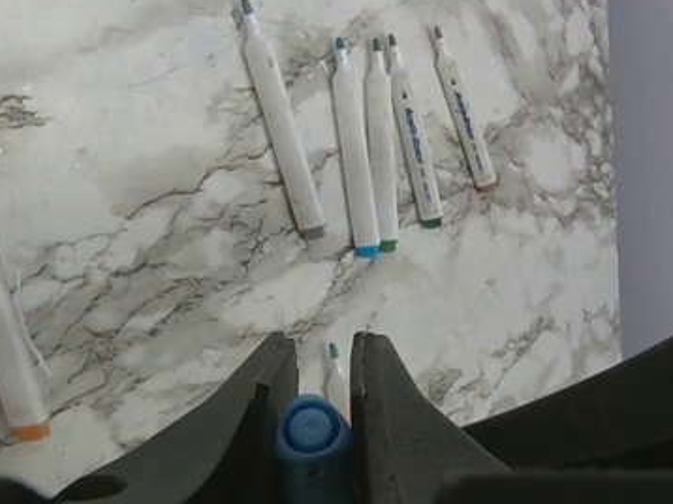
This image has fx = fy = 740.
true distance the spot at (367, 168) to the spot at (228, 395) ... 279 mm
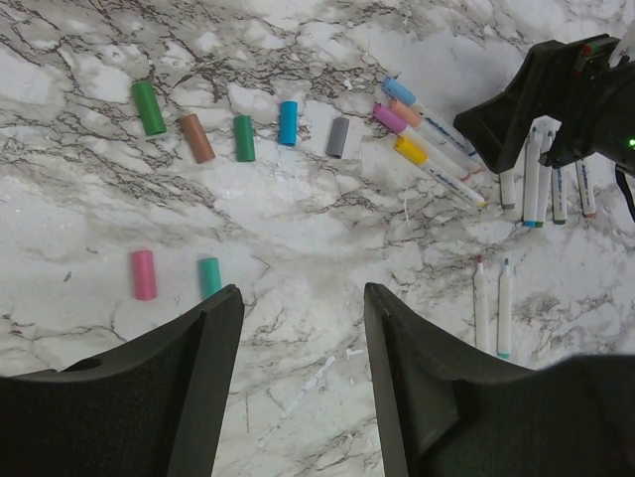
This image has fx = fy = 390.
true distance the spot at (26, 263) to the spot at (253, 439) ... 196 mm
